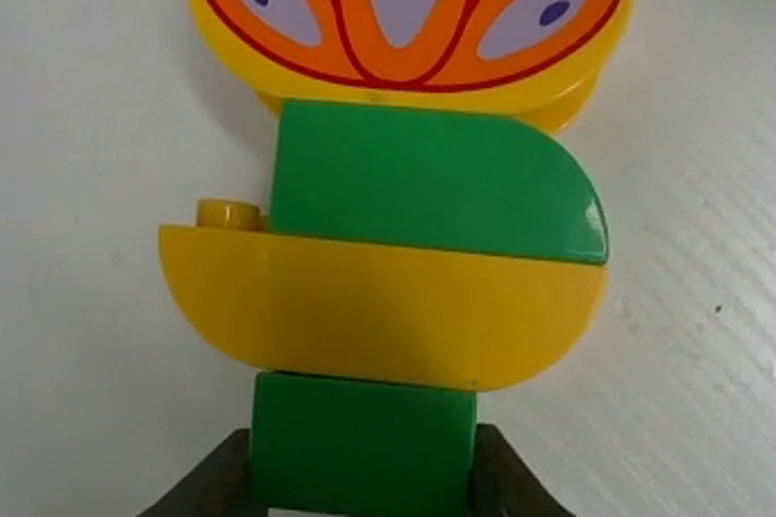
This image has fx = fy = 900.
Lengthwise, the small green brick located at x=361, y=429 comes in at around 3.1cm.
From the look of it, the small green brick located at x=361, y=429 is 12.7cm from the camera.
The small green brick located at x=361, y=429 is roughly 1.9cm across.
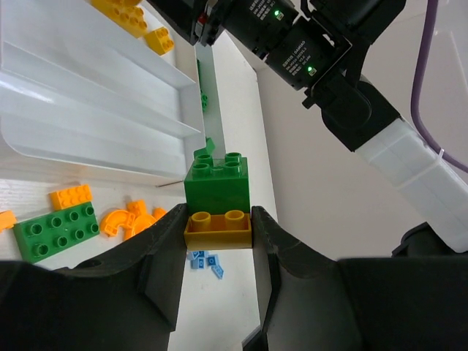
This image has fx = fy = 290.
Lengthwise, the flat green plate located at x=58, y=230 comes in at around 6.3cm.
From the look of it, the flat green plate located at x=58, y=230 is 22.6cm from the camera.
